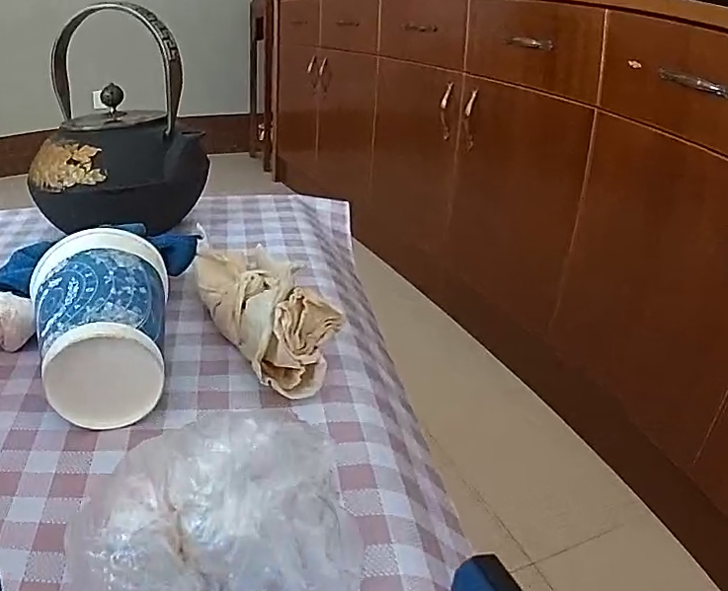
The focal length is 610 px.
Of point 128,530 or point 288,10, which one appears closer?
point 128,530

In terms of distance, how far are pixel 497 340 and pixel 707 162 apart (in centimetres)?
62.4

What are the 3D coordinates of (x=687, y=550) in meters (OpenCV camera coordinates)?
(0.542, 0.368, 0.813)

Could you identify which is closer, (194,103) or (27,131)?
(27,131)

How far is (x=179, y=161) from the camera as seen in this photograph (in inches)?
16.68

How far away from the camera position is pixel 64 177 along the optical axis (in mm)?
401

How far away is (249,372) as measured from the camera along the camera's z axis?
0.984ft

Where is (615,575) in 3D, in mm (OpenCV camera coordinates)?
(389, 381, 767)

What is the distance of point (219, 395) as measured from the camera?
0.916ft

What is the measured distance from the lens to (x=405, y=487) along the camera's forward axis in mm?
242

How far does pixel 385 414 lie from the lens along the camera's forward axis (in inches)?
11.37

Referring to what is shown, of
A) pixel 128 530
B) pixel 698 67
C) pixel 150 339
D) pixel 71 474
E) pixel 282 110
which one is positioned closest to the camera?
pixel 128 530

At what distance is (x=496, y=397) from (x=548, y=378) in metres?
0.109

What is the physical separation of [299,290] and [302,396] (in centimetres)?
5.3

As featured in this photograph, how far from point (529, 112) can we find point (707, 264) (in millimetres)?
452

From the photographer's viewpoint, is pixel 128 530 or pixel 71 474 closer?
pixel 128 530

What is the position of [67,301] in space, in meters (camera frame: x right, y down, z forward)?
(-0.127, 0.000, 0.241)

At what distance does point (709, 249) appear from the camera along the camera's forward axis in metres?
0.775

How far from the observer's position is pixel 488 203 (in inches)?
48.66

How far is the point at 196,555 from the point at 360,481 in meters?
0.089

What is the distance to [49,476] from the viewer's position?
214 millimetres

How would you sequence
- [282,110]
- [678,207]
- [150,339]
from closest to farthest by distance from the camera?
[150,339], [678,207], [282,110]

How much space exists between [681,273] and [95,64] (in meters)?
2.403
